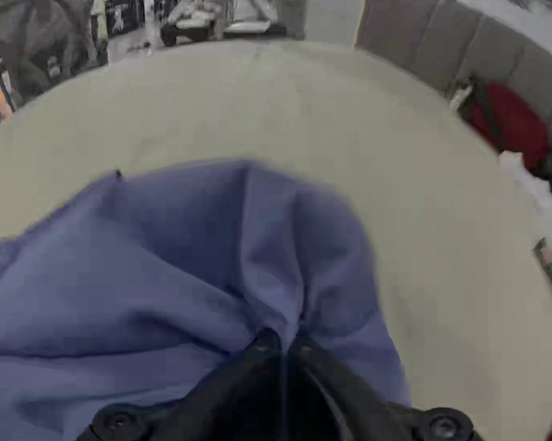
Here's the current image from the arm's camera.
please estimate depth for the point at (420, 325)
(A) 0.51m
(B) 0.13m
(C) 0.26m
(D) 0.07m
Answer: (B)
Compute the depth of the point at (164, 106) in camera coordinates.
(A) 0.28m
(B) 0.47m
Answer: (A)
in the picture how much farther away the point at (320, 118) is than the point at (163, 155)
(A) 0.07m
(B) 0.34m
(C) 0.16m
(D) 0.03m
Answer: (A)
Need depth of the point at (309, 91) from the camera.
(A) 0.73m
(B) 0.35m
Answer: (B)
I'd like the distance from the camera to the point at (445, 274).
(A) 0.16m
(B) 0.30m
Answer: (A)
